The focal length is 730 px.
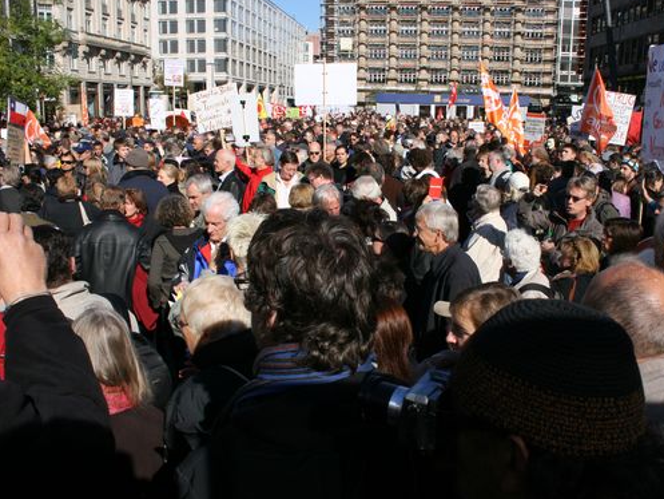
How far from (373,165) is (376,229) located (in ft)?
10.5

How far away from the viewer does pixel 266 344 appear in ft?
6.83

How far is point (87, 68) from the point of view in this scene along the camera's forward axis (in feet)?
238

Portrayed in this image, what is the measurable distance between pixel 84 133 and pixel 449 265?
75.4 feet

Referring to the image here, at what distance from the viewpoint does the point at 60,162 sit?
1142 centimetres

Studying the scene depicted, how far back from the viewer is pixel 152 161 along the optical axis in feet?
33.3

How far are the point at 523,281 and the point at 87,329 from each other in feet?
8.70

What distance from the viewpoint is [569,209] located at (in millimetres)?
6283

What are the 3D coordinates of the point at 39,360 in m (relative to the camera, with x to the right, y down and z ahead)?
(-0.76, 0.29, 1.91)

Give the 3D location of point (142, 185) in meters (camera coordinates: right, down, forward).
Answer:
(-2.02, -0.68, 7.84)

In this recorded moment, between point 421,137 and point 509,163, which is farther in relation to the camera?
point 421,137

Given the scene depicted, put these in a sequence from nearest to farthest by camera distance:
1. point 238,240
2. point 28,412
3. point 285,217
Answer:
point 28,412 → point 285,217 → point 238,240

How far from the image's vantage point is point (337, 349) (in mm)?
1886

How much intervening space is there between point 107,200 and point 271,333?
4.39m

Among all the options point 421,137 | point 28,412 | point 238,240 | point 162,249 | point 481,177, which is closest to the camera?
point 28,412

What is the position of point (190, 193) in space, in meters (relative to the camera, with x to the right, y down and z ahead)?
(-1.31, -0.52, 6.80)

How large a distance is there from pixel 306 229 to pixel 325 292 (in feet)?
0.71

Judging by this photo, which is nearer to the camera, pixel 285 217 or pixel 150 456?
pixel 285 217

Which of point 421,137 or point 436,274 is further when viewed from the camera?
point 421,137

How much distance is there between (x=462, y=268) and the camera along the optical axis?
4.88m

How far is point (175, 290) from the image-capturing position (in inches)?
202

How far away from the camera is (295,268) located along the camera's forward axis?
200 centimetres

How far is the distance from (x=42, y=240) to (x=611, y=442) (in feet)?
11.3
